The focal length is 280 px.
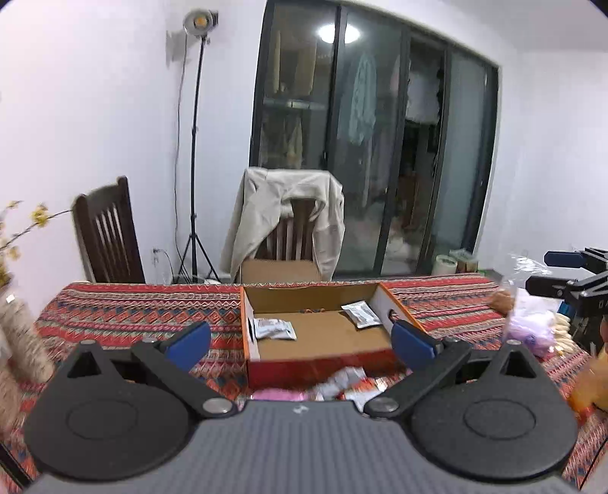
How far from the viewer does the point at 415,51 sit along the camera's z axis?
193.7cm

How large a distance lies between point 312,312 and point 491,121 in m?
2.769

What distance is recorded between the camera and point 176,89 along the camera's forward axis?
4.613 feet

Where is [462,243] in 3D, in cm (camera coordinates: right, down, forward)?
(165.7, -10.0, 260.2)

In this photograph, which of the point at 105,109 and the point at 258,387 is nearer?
the point at 258,387

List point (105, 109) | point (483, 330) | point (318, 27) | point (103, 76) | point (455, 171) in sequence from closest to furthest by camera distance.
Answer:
point (483, 330) < point (103, 76) < point (105, 109) < point (318, 27) < point (455, 171)

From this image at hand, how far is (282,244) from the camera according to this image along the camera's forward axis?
1415mm

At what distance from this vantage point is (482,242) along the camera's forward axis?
2504mm

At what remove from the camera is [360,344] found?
540mm

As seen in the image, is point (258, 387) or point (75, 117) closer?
point (258, 387)

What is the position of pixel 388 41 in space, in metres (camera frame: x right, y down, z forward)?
(0.707, -1.730, 1.767)

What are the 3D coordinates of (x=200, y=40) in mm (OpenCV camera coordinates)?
(-632, -1333, 1322)

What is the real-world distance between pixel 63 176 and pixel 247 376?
2.315ft

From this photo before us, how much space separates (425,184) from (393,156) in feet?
2.337

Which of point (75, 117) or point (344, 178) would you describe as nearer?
point (75, 117)

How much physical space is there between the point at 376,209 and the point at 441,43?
1715mm

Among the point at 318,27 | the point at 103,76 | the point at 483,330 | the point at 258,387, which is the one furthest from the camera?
the point at 318,27

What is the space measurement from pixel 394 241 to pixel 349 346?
2.552 meters

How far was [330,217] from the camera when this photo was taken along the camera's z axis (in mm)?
1370

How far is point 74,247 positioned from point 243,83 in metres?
1.481

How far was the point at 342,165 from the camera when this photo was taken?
88.15 inches

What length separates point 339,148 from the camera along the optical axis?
85.54 inches

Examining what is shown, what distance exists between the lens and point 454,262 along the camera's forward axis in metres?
2.237
